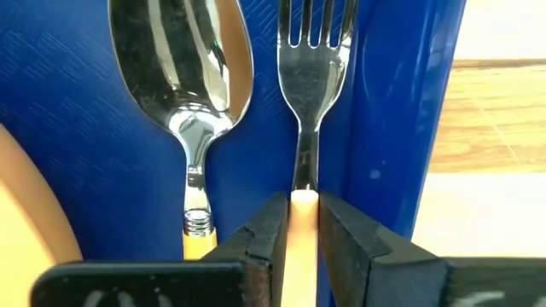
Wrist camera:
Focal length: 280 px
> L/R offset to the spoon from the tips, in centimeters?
4.1 cm to the left.
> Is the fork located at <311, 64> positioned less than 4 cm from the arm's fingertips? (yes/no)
No.
